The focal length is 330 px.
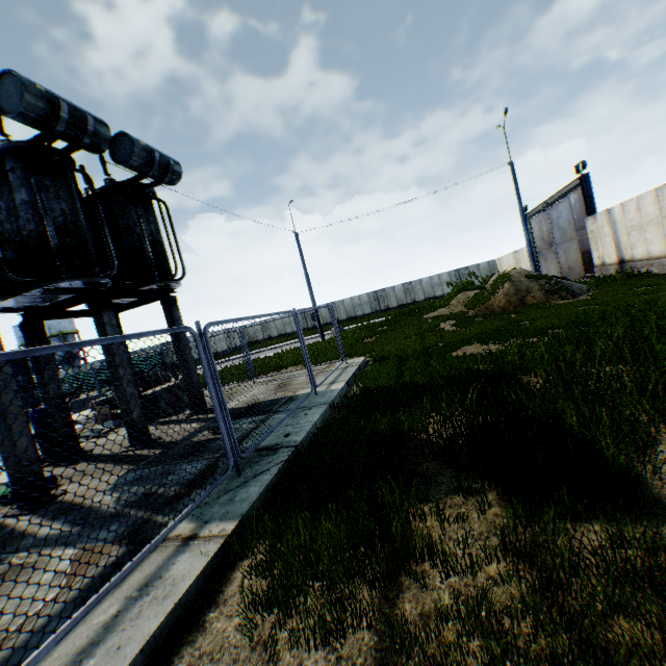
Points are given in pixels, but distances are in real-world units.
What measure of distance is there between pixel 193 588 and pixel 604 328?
871 cm

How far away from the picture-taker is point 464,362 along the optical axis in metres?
7.71

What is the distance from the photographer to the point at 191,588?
9.05 ft

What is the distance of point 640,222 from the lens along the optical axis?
50.0 feet

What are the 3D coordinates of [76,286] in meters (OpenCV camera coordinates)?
(-5.53, -1.00, 7.18)

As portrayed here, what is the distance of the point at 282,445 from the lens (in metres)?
5.37

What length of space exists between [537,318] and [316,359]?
7.98 m

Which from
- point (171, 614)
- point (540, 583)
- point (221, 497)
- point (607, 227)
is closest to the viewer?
point (540, 583)

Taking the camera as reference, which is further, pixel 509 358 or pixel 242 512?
pixel 509 358

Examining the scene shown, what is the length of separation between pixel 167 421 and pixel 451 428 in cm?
836

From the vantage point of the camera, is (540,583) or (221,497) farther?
(221,497)

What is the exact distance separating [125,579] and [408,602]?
2.54 meters

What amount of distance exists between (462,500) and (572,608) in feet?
4.53

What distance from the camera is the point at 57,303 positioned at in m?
7.61

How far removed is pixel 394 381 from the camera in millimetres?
7500

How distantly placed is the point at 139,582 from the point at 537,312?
13.6m

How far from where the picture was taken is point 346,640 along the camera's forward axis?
213 centimetres

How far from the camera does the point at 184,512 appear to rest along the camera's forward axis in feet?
11.8

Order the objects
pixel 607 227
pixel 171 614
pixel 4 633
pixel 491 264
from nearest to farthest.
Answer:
pixel 171 614
pixel 4 633
pixel 607 227
pixel 491 264

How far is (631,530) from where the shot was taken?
7.18 ft

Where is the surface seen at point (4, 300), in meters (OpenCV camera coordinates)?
(-6.81, -0.68, 6.90)

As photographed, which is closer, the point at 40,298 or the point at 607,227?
the point at 40,298

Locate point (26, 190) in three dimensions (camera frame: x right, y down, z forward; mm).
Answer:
(-6111, -2833, 6641)
